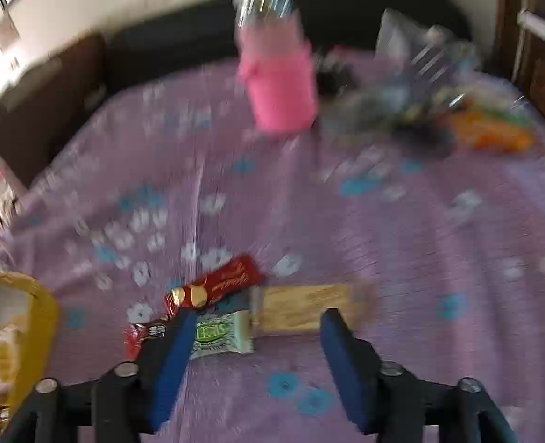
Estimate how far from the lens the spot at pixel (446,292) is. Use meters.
0.195

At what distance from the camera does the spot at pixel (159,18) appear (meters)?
1.092

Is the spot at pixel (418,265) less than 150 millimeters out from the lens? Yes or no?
no

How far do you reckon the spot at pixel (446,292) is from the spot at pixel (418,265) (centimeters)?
3.4

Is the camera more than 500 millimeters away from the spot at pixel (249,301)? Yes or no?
no

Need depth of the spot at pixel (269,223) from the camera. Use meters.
0.268

